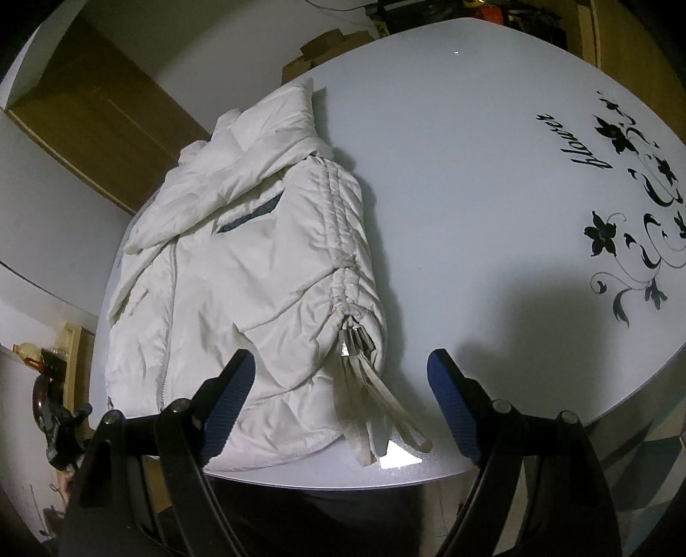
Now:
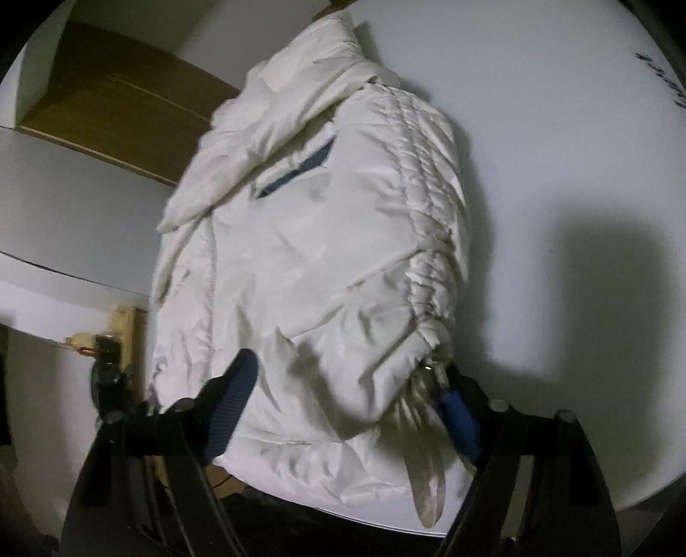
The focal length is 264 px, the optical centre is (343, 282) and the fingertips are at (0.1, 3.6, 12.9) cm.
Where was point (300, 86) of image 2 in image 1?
[263, 151]
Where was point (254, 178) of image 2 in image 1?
[217, 216]
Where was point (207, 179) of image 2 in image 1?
[177, 212]
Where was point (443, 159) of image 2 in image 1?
[352, 213]
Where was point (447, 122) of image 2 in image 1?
[359, 187]
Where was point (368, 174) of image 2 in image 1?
[304, 226]
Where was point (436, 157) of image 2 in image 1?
[348, 212]
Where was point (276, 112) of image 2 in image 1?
[242, 168]
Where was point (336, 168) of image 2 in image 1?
[281, 216]
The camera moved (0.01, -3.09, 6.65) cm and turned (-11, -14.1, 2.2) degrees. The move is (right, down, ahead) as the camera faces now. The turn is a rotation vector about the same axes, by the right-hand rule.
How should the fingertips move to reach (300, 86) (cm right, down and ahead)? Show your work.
Same point in image 1: (263, 151)
Lens distortion: too large to triangulate
Estimated depth ≈ 16.7 cm
Right of the camera ≈ -3.5 cm
Down from the camera ≈ -15.9 cm
Offset = (right, down, depth) - fingertips = (-3.5, -15.9, 16.7) - (0.1, 3.6, 12.9) = (-3.6, -19.5, 3.8) cm
Would closing now pinch that exact spot? no
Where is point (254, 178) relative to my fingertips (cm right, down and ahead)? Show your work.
Same point in image 1: (217, 216)
Lens distortion: too large to triangulate
Estimated depth ≈ 22.1 cm
Right of the camera ≈ -8.2 cm
Down from the camera ≈ -9.7 cm
Offset = (right, down, depth) - fingertips = (-8.2, -9.7, 22.1) - (0.1, 3.6, 12.9) = (-8.3, -13.3, 9.2) cm
Would closing now pinch that exact spot? no
